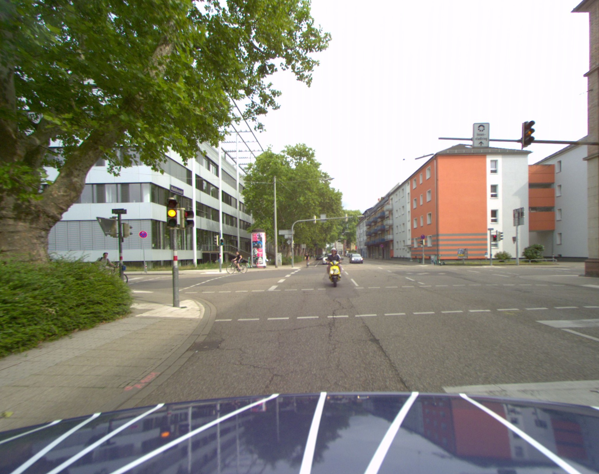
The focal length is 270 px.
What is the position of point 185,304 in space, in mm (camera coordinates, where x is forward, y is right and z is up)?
(9443, -3772, -2318)

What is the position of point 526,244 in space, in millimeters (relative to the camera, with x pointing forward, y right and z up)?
(27758, 25302, -761)

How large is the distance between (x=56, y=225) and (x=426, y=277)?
15.1 metres

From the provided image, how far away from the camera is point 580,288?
388 inches

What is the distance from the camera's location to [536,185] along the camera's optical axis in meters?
31.2

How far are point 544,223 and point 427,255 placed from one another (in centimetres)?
1361

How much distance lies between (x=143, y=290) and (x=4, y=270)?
947 cm

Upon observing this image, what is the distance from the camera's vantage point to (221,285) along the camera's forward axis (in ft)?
48.1

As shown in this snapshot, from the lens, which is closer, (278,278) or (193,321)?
(193,321)

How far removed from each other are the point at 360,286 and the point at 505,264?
2049 cm

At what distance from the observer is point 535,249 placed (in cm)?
2416

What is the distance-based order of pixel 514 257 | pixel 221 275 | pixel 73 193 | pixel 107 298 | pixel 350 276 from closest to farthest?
pixel 73 193, pixel 107 298, pixel 350 276, pixel 221 275, pixel 514 257

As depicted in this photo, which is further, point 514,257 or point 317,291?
point 514,257

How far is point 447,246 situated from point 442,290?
2157 centimetres

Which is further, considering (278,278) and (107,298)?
(278,278)

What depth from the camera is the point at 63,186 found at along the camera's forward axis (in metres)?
5.80

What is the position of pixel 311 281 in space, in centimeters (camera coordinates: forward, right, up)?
(1483, 78, -249)

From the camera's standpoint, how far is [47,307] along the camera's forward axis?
4951mm

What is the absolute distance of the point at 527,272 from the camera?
16.5 metres

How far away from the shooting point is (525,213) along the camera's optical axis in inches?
1102

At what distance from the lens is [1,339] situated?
4310 millimetres

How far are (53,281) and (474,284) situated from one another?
1386 centimetres

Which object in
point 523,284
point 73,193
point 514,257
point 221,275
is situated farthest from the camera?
point 514,257
